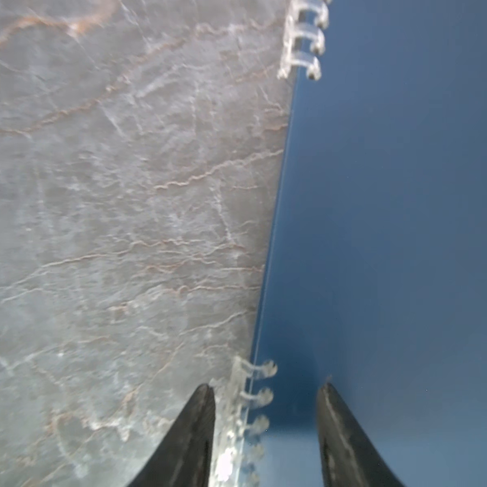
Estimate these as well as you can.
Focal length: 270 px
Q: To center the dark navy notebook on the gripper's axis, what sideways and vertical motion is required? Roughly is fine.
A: 7cm right, then 3cm up.
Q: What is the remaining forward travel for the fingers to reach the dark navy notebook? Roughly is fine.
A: 2cm.
